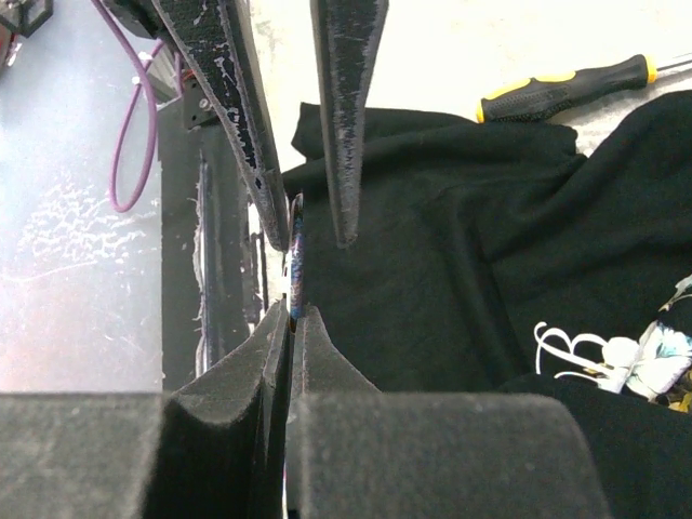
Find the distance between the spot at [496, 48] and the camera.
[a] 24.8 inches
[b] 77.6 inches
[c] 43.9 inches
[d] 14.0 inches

[d]

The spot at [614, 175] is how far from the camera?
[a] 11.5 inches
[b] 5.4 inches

[a]

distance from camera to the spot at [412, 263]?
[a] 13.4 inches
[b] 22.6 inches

[a]

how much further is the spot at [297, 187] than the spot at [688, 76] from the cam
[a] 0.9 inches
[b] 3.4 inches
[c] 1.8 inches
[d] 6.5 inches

[b]

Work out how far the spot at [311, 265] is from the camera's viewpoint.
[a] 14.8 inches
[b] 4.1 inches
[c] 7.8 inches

[a]

